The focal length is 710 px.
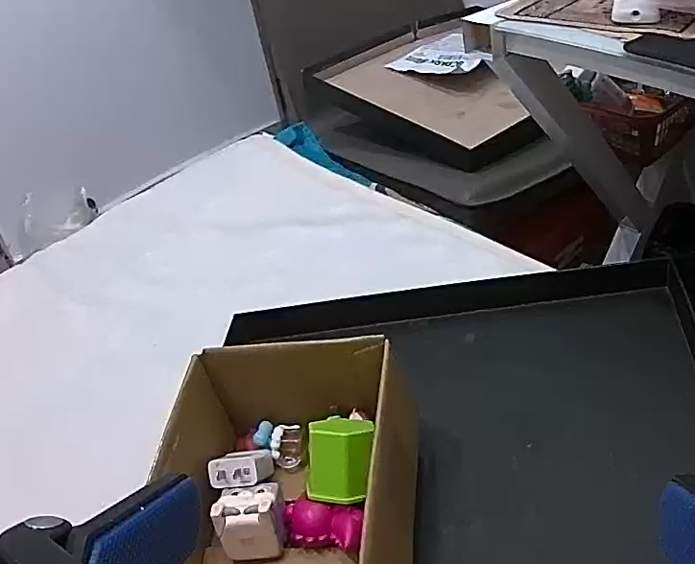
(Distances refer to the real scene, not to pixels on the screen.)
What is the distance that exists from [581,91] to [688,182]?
353 millimetres

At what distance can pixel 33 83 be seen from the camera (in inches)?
63.04

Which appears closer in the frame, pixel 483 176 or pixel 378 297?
pixel 378 297

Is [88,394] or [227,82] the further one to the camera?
[227,82]

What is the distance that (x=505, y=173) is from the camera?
85.3 centimetres

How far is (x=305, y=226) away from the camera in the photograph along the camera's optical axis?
0.81 m

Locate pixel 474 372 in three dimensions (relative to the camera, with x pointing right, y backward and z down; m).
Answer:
(0.101, -0.561, 0.072)

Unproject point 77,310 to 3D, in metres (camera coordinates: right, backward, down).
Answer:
(-0.311, -0.781, 0.030)

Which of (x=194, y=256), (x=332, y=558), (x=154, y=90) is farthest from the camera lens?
(x=154, y=90)

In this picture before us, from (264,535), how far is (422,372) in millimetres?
201

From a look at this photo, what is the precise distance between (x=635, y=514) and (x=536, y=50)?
1.292 ft

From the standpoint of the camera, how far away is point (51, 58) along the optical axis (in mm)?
1604

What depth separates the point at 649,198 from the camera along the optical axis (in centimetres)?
89.0

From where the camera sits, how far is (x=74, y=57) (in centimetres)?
163.8

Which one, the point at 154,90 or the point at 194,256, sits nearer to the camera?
the point at 194,256

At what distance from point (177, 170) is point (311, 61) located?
0.92 meters

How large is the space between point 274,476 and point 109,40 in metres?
1.49

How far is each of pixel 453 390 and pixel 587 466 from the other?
12.6cm

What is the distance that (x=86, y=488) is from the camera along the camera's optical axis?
553 millimetres

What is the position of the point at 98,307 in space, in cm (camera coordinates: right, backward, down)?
(-28.2, -77.5, 2.7)

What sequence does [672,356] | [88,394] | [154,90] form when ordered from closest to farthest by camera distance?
[672,356], [88,394], [154,90]

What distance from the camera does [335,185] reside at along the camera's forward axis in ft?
2.81

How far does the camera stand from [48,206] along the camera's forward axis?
1.68 meters
